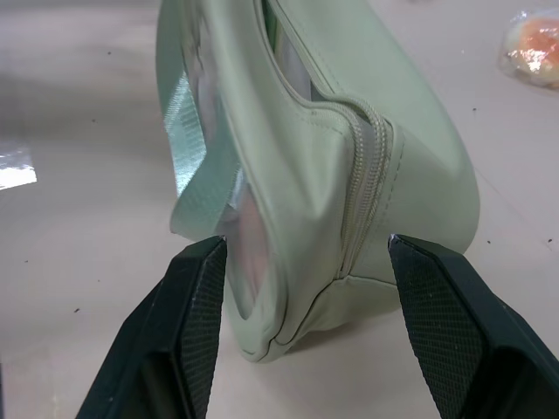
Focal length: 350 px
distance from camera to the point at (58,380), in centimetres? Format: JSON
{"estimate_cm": 18.6}
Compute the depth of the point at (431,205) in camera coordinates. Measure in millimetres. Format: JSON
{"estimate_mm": 113}
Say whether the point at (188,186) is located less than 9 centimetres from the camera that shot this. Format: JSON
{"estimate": false}
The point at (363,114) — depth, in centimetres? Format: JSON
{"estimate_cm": 9.8}
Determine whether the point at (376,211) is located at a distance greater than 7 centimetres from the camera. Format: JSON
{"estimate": true}
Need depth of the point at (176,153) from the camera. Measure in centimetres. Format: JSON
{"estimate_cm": 20.4}
